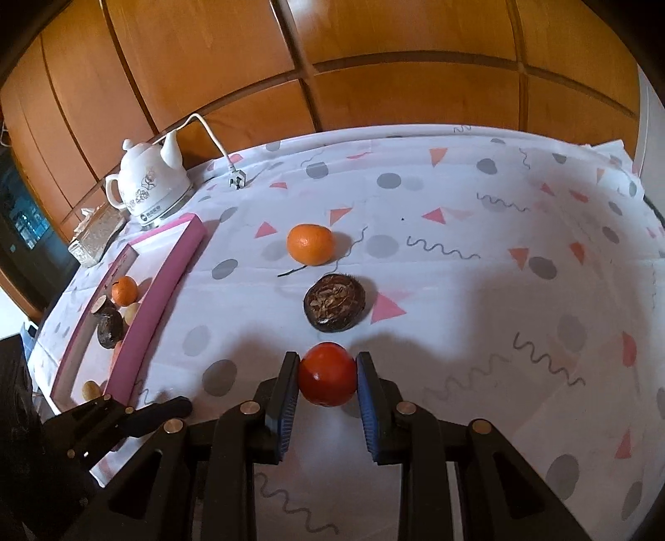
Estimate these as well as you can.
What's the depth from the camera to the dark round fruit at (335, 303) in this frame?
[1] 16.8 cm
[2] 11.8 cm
[1] 16.8 cm
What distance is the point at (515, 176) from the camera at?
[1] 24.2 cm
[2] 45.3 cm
[1] 24.2 cm
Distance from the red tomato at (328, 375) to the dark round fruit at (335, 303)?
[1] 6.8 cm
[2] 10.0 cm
[1] 6.8 cm
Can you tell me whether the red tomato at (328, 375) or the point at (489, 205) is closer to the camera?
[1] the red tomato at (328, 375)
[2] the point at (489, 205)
[1] the red tomato at (328, 375)
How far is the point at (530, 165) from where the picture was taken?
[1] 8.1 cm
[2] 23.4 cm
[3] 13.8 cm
[2] 23.4 cm
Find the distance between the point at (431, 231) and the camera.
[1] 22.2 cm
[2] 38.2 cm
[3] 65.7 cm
[1] 22.2 cm
